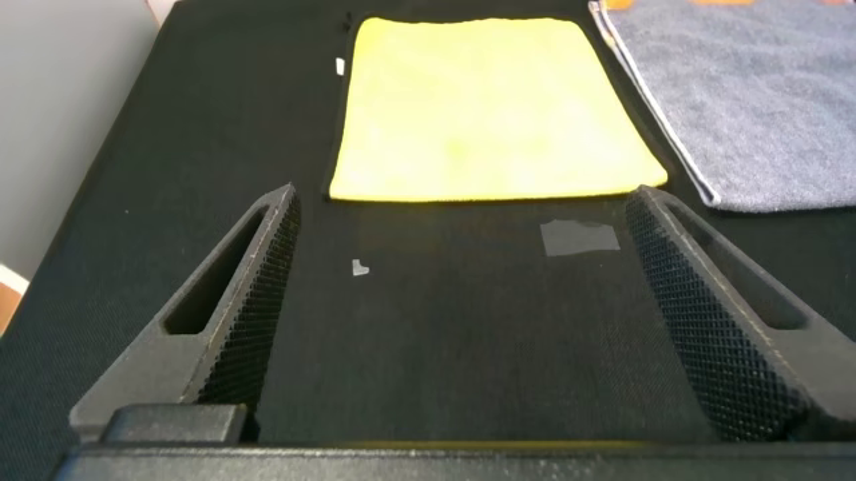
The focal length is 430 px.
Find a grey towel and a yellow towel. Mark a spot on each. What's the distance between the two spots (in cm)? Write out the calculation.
Grey towel: at (741, 68), depth ≈ 45.8 cm
Yellow towel: at (486, 115), depth ≈ 43.0 cm
Gap in the image plane ≈ 28.5 cm
Depth gap = 45.8 − 43.0 = 2.8 cm
Distance = √(gap in the image plane² + depth gap²) = √(28.5² + 2.8²) = 28.6 cm
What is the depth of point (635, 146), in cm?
40.3
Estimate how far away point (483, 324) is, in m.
0.30
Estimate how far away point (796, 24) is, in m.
0.52
